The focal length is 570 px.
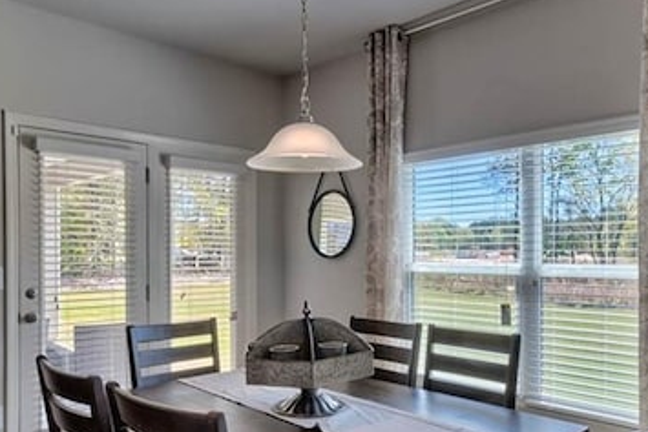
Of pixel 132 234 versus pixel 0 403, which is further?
pixel 132 234

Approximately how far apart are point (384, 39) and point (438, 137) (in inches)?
30.0

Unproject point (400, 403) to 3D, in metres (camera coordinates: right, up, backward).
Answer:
(0.28, -0.69, -2.03)

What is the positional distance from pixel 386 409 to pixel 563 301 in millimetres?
1414

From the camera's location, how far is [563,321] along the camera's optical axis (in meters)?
2.88

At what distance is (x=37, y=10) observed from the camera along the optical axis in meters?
3.53

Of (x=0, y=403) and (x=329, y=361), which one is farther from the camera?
(x=0, y=403)

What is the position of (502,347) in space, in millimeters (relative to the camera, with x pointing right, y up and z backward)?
(703, -518, -2157)

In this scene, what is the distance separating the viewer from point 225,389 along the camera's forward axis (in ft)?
7.40

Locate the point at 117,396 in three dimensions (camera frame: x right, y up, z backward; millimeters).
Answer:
(-473, -420, -1311)

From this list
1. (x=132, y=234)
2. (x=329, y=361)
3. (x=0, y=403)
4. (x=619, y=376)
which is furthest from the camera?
(x=132, y=234)

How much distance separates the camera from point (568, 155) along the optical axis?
290 centimetres

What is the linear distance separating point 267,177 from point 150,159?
999 millimetres

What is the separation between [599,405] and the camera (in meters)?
2.70

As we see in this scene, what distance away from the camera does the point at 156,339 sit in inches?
100

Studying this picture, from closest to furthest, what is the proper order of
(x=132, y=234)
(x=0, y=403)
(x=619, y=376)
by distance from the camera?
(x=619, y=376) < (x=0, y=403) < (x=132, y=234)

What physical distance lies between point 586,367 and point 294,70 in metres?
3.06

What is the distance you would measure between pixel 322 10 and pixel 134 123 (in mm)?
1443

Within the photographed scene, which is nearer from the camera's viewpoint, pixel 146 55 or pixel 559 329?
pixel 559 329

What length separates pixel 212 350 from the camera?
2709 mm

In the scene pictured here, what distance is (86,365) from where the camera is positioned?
3553mm

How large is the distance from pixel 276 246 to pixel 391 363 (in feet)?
7.32

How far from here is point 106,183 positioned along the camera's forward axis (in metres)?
3.74
